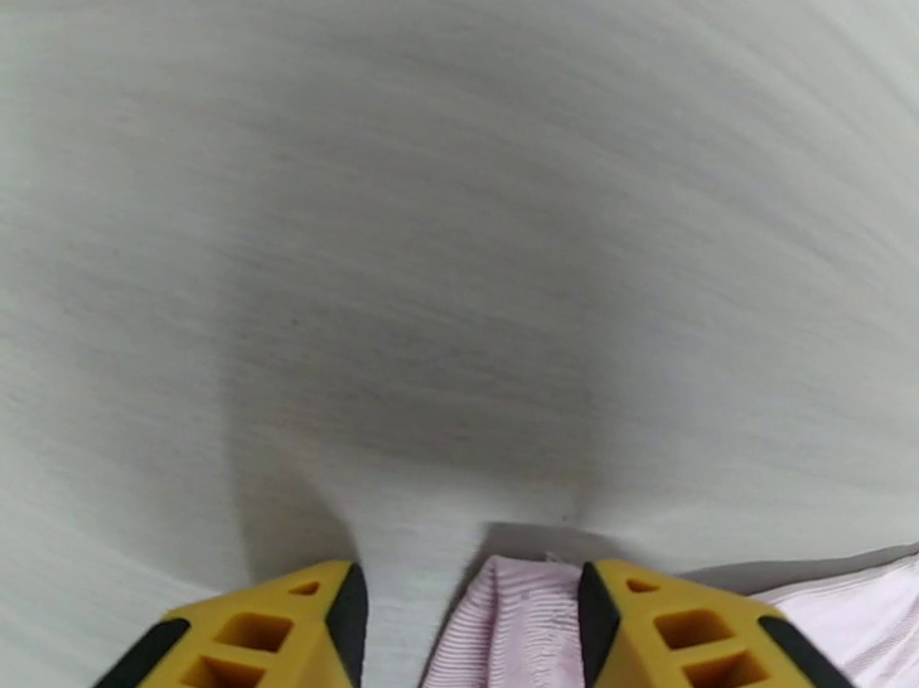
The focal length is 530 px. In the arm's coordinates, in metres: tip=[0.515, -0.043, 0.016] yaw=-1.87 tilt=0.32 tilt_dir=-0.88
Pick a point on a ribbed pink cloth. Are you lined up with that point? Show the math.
Ribbed pink cloth: at (507, 663)
Where the gripper would land: (469, 585)
Error right in the image ~ 0.009 m
Error up in the image ~ -0.026 m
Image right, in the arm's axes = (cos(yaw), sin(yaw)) = (cos(-1.87), sin(-1.87)) = (-0.295, -0.956)
Image up, in the arm's axes = (-sin(yaw), cos(yaw)) = (0.956, -0.295)
Move = error right * image right + error up * image up = 0.009 * (-0.295, -0.956) + (-0.026) * (0.956, -0.295) = (-0.028, -0.001) m
New position = tip + move = (0.515, -0.043) + (-0.028, -0.001) = (0.487, -0.044) m
Length of the move = sqrt((-0.028)**2 + (-0.001)**2) = 0.028 m
Lined up (within 0.02 m)? 0.028 >= 0.02, so no
